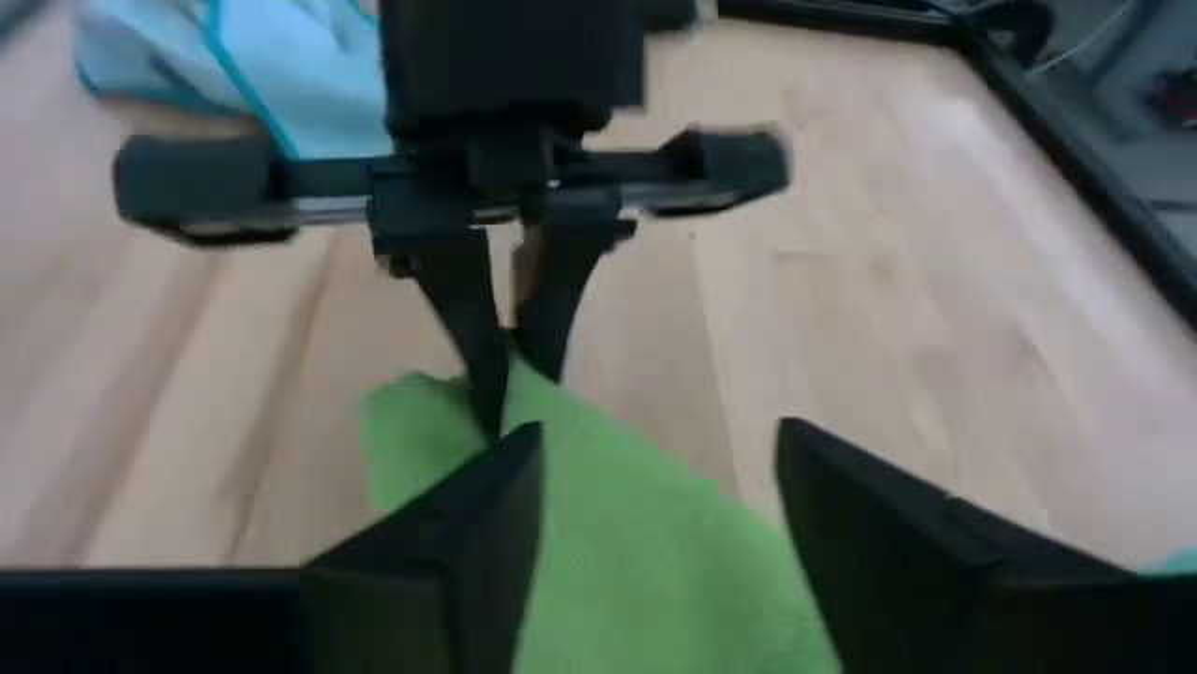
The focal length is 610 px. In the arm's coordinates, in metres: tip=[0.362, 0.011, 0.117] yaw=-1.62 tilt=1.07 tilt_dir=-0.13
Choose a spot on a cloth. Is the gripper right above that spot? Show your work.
Cloth: pixel (670, 592)
Going straight down, the gripper lands at: (584, 633)
Error right in the picture ≈ 0.030 m
Error up in the picture ≈ 0.014 m
Picture right, in the arm's axes = (cos(yaw), sin(yaw)) = (cos(-1.62), sin(-1.62)) = (-0.049, -0.999)
Picture up, in the arm's axes = (-sin(yaw), cos(yaw)) = (0.999, -0.049)
Move = error right × picture right + error up × picture up = 0.030 × (-0.049, -0.999) + 0.014 × (0.999, -0.049) = (0.013, -0.031) m
Target = tip + move = (0.362, 0.011) + (0.013, -0.031) = (0.375, -0.020) m
Length of the move = √(0.013² + (-0.031)²) = 0.034 m
Lined up (within 0.02 m)? 0.034 ≥ 0.02, so no
